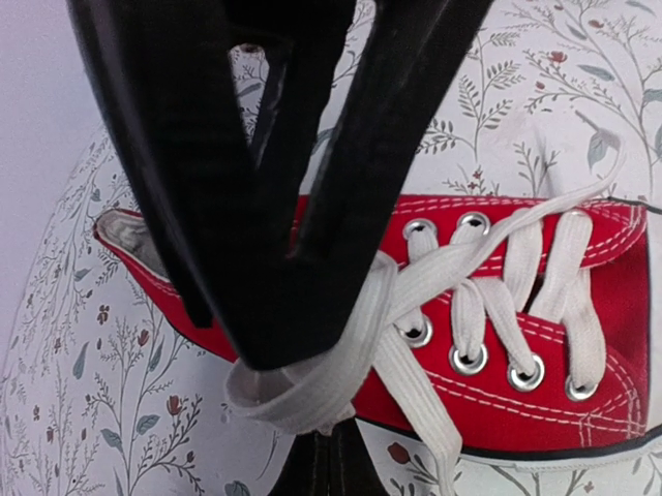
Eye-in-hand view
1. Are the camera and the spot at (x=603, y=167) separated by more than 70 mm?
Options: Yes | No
Yes
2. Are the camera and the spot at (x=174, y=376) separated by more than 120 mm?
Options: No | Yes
Yes
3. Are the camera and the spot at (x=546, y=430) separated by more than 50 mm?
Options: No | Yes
Yes
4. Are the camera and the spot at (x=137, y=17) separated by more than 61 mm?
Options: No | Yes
No
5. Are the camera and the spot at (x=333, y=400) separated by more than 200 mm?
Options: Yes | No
No
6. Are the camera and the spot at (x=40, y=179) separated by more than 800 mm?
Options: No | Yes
No
